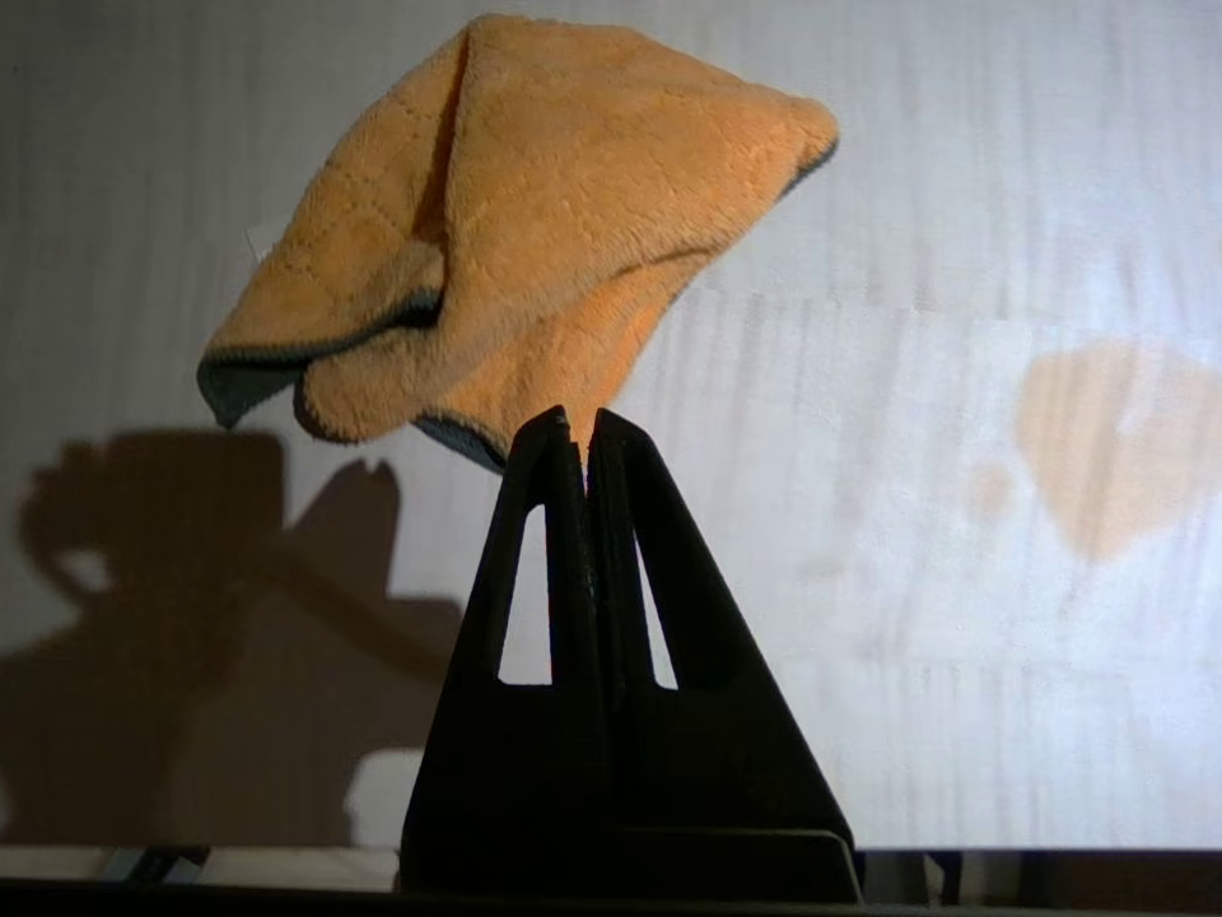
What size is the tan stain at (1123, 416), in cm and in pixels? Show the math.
Real span ≈ 8.3 cm
Endpoints: (1084, 348), (1182, 518)
Span in pixels = √((1182 - 1084)² + (518 - 348)²) = 196 px
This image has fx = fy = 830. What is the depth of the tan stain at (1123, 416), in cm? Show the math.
Depth = focal length · real span / span in pixels = 830 · 8.3 / 196 = 35.1 cm
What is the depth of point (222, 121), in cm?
27.9
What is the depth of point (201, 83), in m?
0.28
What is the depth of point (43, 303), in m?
0.27
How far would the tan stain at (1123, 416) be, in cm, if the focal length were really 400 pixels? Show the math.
Depth = focal length · real span / span in pixels = 400 · 8.3 / 196 = 16.9 cm
